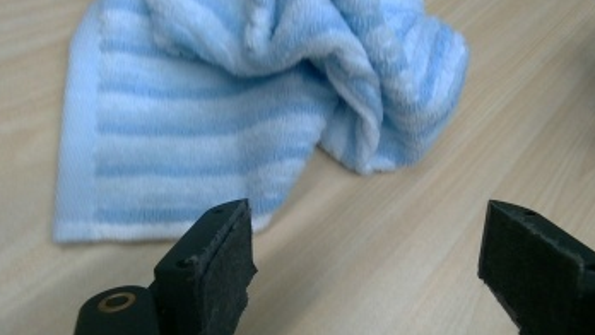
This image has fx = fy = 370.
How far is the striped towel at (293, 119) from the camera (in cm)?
15.1
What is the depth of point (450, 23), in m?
0.255
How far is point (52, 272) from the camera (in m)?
0.126
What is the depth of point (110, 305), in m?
0.066
